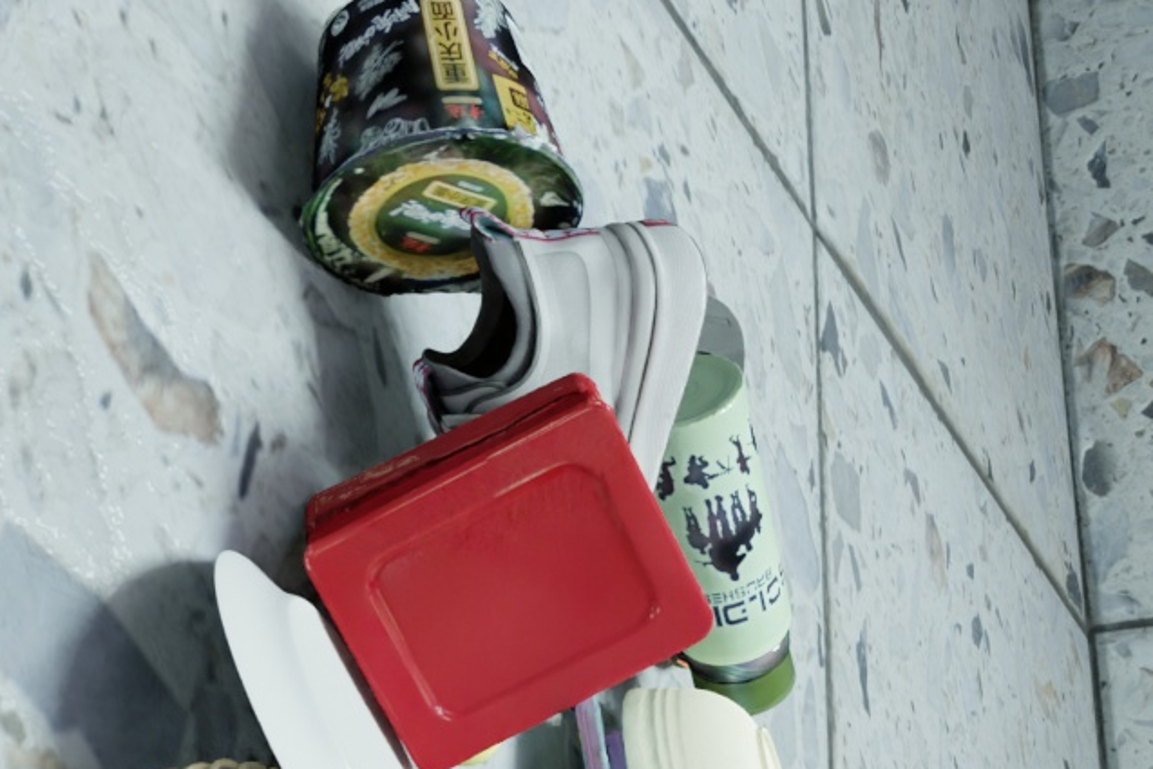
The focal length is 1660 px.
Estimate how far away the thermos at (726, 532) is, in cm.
99.7
